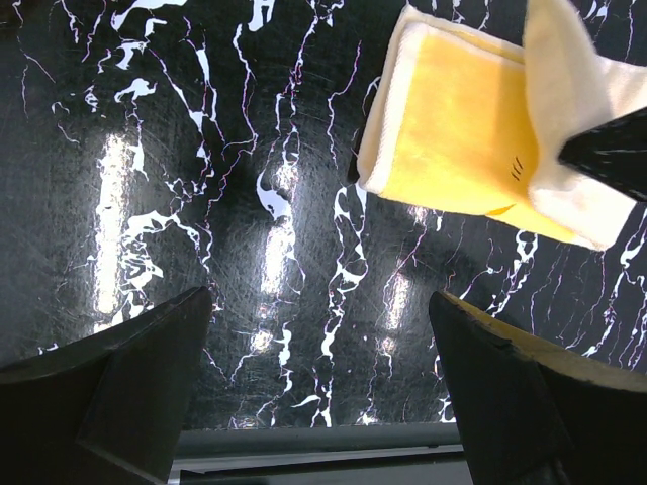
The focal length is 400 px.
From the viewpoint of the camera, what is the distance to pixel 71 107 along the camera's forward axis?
0.215 m

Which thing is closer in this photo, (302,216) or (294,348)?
(302,216)

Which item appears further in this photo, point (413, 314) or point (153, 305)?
point (413, 314)

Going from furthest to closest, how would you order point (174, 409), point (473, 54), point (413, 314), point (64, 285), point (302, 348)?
point (413, 314), point (302, 348), point (473, 54), point (64, 285), point (174, 409)

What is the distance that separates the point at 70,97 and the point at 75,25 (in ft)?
0.120

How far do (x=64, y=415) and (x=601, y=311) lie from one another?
17.75 inches

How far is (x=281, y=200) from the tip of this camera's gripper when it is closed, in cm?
12.7

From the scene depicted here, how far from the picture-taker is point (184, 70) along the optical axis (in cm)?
22.6

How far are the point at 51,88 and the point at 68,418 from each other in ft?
0.692

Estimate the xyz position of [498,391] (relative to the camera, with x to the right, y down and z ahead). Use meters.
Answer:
(0.041, 0.034, 0.092)

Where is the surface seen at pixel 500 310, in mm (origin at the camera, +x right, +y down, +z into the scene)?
(155, 57, 345)

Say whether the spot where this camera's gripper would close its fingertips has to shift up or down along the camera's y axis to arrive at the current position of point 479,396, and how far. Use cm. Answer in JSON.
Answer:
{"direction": "down", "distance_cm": 2.0}

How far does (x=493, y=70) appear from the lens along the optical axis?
0.270m

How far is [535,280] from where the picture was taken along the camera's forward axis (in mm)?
348

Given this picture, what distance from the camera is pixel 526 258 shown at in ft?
1.109

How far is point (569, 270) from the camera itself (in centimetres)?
35.7

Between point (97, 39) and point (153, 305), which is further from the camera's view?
point (153, 305)

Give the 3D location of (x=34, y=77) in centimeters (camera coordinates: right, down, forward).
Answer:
(-15.4, -9.0, 20.7)

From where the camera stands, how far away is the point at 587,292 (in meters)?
0.372

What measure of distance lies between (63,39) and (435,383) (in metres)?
0.357

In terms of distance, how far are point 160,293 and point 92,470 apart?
0.625 ft

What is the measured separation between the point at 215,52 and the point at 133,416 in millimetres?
207

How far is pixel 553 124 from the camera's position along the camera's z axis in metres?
0.198

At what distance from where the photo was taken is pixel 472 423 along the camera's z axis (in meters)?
0.108

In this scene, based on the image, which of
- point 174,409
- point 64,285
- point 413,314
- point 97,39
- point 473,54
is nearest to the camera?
point 174,409

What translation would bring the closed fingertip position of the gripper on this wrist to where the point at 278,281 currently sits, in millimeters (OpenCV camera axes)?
(-31, 5, 128)

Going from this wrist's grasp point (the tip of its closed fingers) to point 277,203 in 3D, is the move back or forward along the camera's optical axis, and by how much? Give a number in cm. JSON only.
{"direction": "forward", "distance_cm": 11.3}
